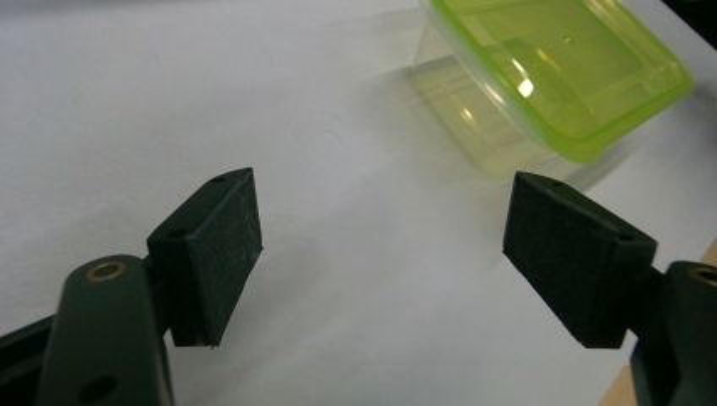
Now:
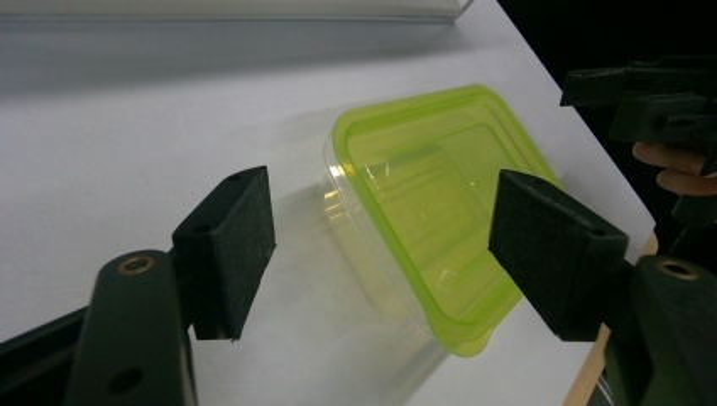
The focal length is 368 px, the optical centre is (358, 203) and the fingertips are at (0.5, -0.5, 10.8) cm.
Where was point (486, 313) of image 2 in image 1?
[606, 131]
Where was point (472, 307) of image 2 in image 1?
[593, 130]
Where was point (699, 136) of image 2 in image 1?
out of view
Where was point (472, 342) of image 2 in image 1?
[590, 152]
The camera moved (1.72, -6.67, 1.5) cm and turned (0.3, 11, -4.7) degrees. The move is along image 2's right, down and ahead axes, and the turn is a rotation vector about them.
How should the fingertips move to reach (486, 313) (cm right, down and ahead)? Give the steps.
In image 1: (606, 131)
Lens distortion: small
Without the rotation = (606, 131) rotated by (-0.3, -11, 4.7) degrees = (518, 156)
Shift in y = 156 - 313 = -157 px
Pixels from centre = 156 - 203 = -47 px
Depth = (focal length × move down - pixels from centre × move ahead) / shift = (368 × (-6.67) - (-47) × 1.5) / (-157) = (-2454.56 - (-70.5)) / (-157) = -2384.06 / (-157) = 15.2 cm
Right of the camera = (x - centre x) × depth / focal length = (486 - 358) × 15.2 / 368 = 5.3 cm
Down from the camera = (y - centre y) × depth / focal length = (313 - 203) × 15.2 / 368 = 4.5 cm
Offset = (right, down, depth) - fingertips = (5.3, 4.5, 15.2) - (0.5, -0.5, 10.8) = (4.8, 5.0, 4.4) cm
Between the fingers? no
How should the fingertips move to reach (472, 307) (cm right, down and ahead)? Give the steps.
In image 1: (593, 130)
Lens distortion: small
Without the rotation = (593, 130) rotated by (-0.3, -11, 4.7) degrees = (508, 154)
Shift in y = 154 - 307 = -153 px
Pixels from centre = 154 - 203 = -49 px
Depth = (focal length × move down - pixels from centre × move ahead) / shift = (368 × (-6.67) - (-49) × 1.5) / (-153) = (-2454.56 - (-73.5)) / (-153) = -2381.06 / (-153) = 15.6 cm
Right of the camera = (x - centre x) × depth / focal length = (472 - 358) × 15.6 / 368 = 4.8 cm
Down from the camera = (y - centre y) × depth / focal length = (307 - 203) × 15.6 / 368 = 4.4 cm
Offset = (right, down, depth) - fingertips = (4.8, 4.4, 15.6) - (0.5, -0.5, 10.8) = (4.3, 4.9, 4.8) cm
Between the fingers? no
